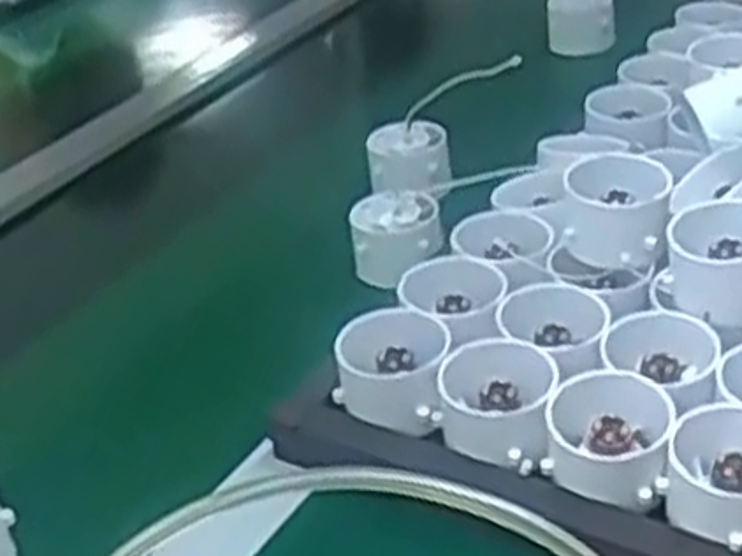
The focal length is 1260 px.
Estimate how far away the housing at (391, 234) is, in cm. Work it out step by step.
Endpoints: (392, 191), (392, 289)
Physical size: about 5.6 cm
Apparent size = 289 - 191 = 98 px
Depth = focal length * physical size / apparent size = 1260 * 5.6 / 98 = 72.0 cm
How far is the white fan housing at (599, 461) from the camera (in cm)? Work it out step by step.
Endpoints: (608, 368), (608, 504)
Physical size: about 5.5 cm
Apparent size = 504 - 368 = 136 px
Depth = focal length * physical size / apparent size = 1260 * 5.5 / 136 = 51.0 cm
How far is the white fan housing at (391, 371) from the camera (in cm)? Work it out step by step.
Endpoints: (401, 306), (402, 433)
Physical size: about 5.6 cm
Apparent size = sqrt((402 - 401)^2 + (433 - 306)^2) = 127 px
Depth = focal length * physical size / apparent size = 1260 * 5.6 / 127 = 55.6 cm
